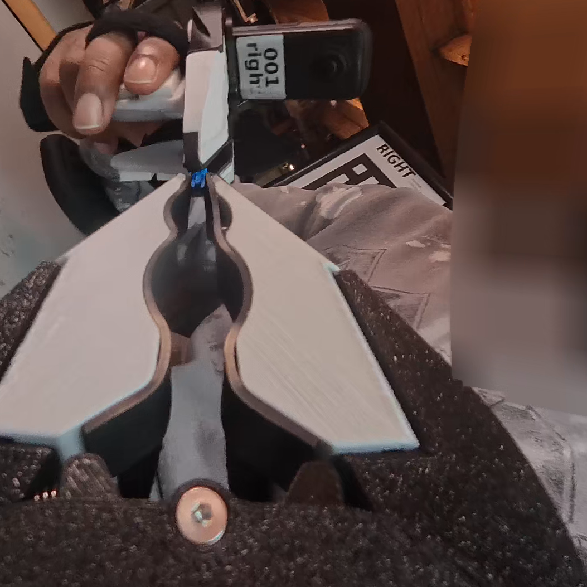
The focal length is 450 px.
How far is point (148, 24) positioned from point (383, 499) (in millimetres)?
199

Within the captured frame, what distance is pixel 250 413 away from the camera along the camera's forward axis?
0.240 ft

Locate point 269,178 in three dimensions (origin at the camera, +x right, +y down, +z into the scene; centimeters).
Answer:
(-8.6, -35.7, 132.9)

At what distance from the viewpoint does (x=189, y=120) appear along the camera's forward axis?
0.15 meters

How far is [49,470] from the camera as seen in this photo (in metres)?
0.06

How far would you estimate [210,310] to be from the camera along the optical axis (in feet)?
1.39

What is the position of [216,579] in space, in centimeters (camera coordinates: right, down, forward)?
(-0.9, 2.9, 5.1)

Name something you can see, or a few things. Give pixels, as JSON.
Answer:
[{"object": "blue pin", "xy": [198, 179]}]

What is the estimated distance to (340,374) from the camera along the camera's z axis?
7.9 centimetres

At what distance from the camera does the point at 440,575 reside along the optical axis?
0.06m

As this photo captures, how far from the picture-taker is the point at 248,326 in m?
0.08

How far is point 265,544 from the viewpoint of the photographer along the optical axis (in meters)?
0.05
